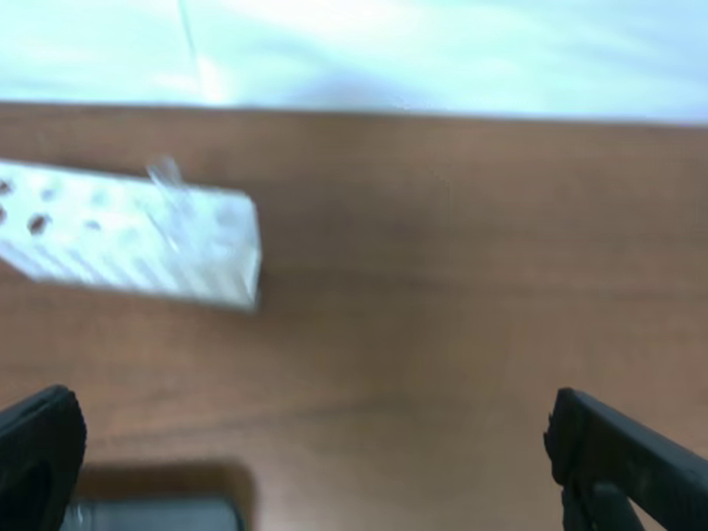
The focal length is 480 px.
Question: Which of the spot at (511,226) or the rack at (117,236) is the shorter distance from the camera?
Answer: rack at (117,236)

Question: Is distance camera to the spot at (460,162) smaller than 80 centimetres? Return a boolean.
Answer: true

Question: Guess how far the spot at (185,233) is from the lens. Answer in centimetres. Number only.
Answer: 30.3

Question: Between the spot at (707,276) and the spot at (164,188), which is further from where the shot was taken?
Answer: spot at (707,276)

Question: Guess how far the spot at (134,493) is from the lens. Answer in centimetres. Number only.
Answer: 32.0

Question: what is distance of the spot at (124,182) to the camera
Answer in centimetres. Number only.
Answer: 30.6

